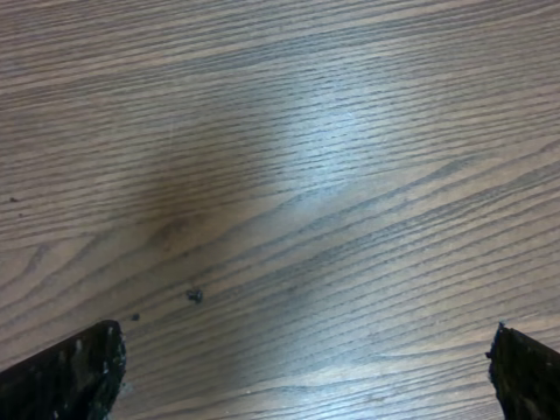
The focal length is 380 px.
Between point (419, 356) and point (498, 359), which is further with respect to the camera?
point (419, 356)

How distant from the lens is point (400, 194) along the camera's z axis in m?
0.242

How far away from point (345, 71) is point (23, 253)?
0.226 metres

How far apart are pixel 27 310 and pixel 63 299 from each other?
2.3cm

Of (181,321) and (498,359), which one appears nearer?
(498,359)

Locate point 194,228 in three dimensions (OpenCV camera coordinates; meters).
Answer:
(-0.053, 0.011, 0.243)

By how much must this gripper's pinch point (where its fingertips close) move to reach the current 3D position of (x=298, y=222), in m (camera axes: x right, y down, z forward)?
(0.004, -0.026, 0.148)

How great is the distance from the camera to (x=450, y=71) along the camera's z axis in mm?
233

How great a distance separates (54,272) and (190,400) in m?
0.119

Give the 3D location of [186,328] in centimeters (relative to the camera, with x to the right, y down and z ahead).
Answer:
(-6.0, 7.6, 25.0)

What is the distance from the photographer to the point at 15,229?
9.51 inches

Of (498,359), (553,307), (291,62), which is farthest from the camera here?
(553,307)

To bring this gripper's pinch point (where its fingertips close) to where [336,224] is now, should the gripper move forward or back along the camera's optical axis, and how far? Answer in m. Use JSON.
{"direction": "forward", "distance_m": 0.148}

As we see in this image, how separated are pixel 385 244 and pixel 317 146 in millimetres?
78

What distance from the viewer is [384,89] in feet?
0.768

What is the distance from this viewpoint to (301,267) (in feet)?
0.808

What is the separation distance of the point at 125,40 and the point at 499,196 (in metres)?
0.255

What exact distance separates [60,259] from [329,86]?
19.7 centimetres

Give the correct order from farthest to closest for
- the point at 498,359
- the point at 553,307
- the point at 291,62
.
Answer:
1. the point at 553,307
2. the point at 291,62
3. the point at 498,359

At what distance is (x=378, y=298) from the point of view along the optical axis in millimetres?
249

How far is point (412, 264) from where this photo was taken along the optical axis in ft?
0.810

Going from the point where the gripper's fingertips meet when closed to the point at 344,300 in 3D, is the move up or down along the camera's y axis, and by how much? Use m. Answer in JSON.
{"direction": "down", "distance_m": 0.026}

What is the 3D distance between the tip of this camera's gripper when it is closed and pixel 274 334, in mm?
164

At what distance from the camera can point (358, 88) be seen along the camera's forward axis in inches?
9.21

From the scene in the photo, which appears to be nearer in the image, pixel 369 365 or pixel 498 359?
pixel 498 359

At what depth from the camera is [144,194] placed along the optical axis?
24.0 cm

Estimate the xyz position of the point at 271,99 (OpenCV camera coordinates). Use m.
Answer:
(-0.005, -0.068, 0.234)
